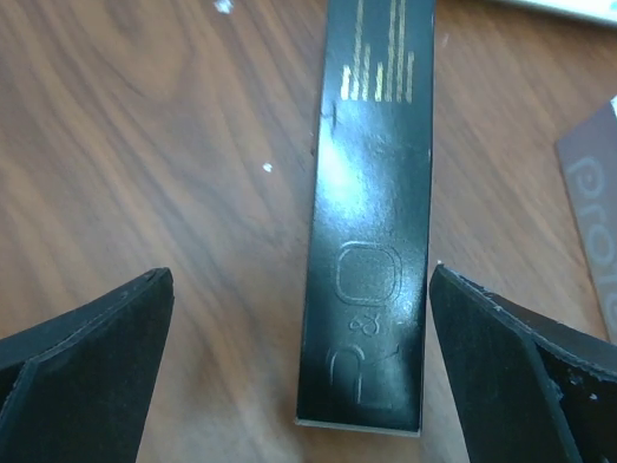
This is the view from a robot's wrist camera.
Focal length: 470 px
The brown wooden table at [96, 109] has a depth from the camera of 21.9 cm.
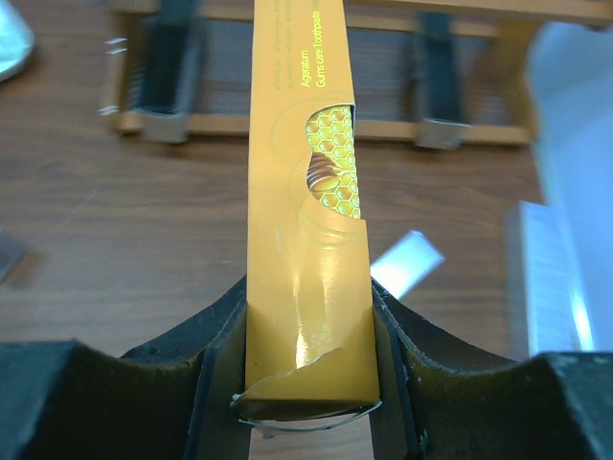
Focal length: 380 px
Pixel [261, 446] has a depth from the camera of 8.3 cm.
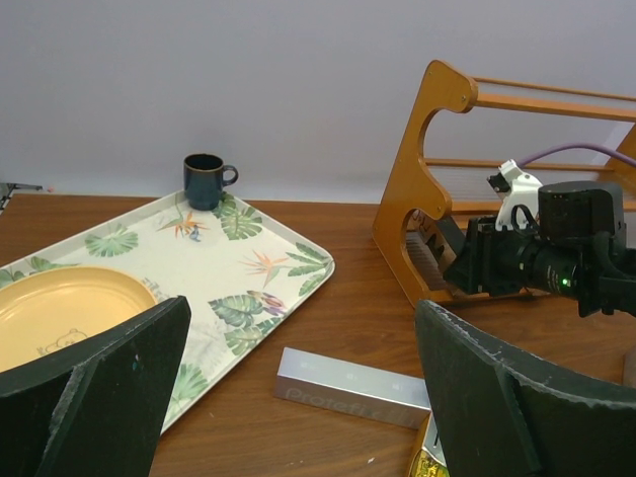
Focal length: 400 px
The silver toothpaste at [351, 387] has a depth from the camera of 41.9 cm.
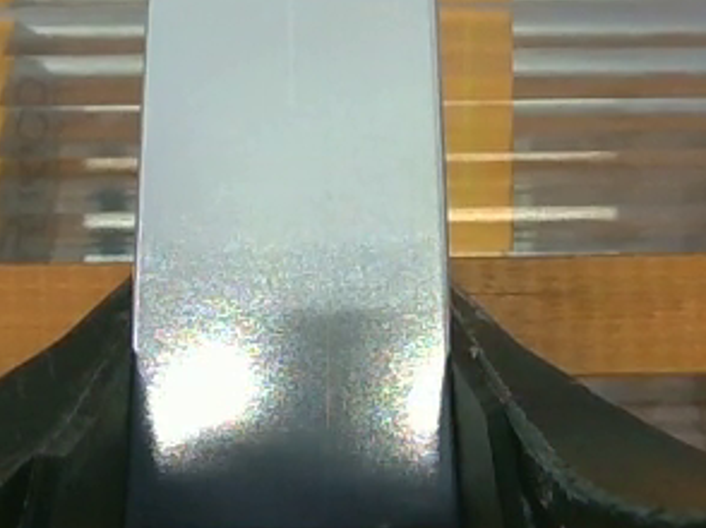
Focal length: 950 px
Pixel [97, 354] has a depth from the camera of 10.4 cm.
